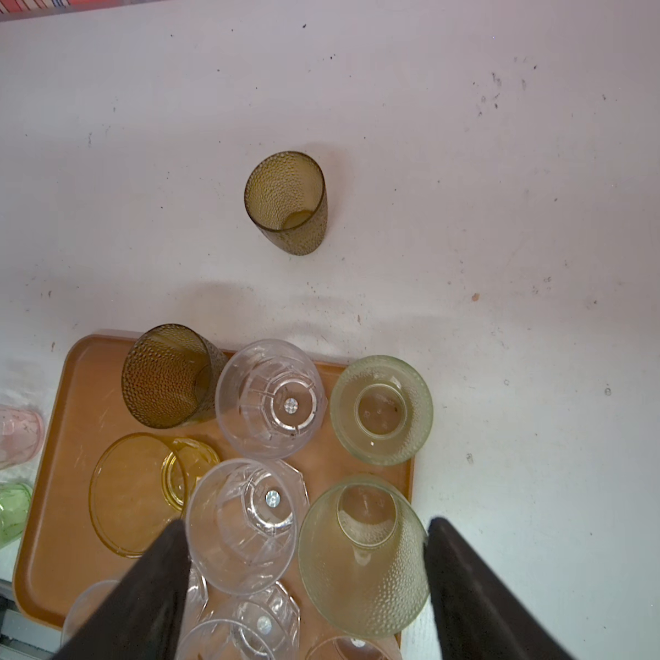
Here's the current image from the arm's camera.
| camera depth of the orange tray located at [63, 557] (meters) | 0.379 |
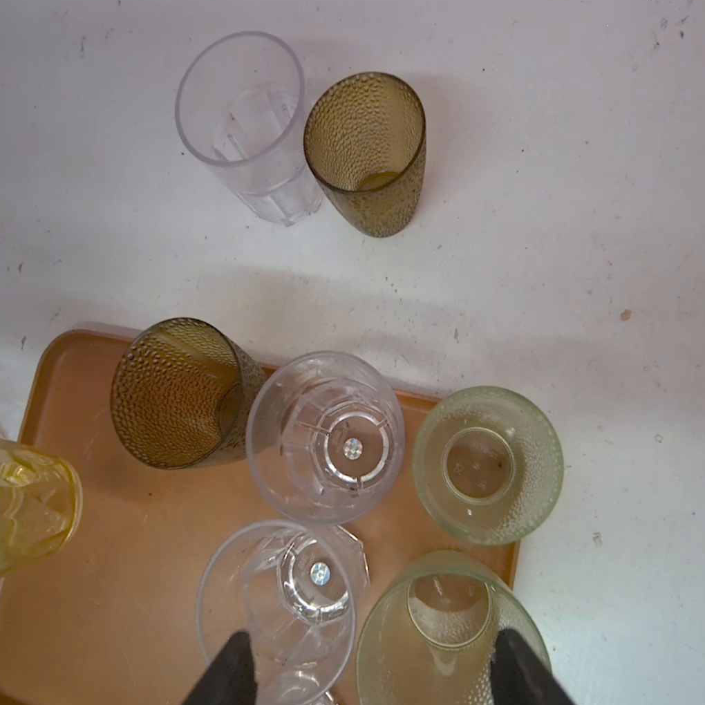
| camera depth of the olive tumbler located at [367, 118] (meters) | 0.301 |
